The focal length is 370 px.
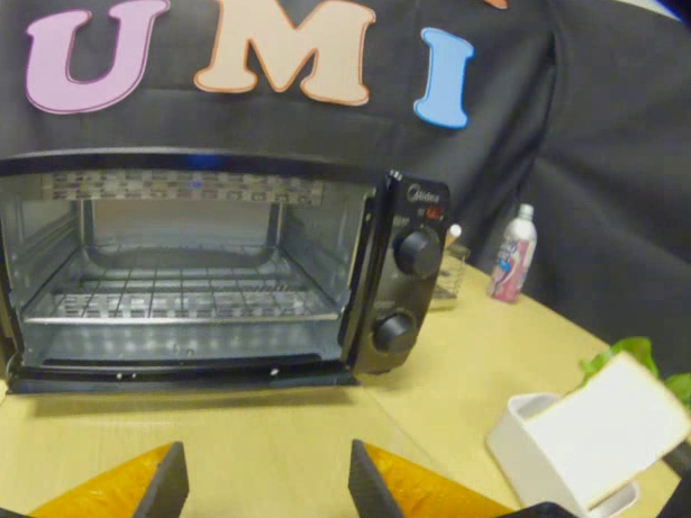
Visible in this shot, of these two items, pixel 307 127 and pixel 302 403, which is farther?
pixel 307 127

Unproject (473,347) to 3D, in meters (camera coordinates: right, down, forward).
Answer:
(0.165, 0.121, 0.433)

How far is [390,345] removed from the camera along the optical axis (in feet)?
0.930

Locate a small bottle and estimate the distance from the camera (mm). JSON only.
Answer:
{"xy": [514, 255], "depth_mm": 616}

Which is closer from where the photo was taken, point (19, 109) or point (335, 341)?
point (335, 341)

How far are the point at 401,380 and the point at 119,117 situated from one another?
2.210 ft

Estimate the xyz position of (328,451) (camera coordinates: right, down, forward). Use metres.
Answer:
(-0.007, 0.153, 0.225)

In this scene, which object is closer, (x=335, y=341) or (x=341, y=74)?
(x=335, y=341)

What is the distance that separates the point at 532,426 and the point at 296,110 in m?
0.684

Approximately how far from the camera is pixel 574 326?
0.599 meters

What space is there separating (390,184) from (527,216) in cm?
45.9

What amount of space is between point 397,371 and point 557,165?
0.970 m

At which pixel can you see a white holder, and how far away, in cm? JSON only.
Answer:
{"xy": [537, 448], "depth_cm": 18.9}

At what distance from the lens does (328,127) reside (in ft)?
2.306

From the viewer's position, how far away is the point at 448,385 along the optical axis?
0.339 metres

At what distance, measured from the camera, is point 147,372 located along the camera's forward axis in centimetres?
20.8

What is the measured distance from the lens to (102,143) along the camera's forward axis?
0.549 m

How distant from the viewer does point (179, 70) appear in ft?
1.821

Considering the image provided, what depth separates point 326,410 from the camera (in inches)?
10.71

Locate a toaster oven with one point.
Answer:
(201, 269)
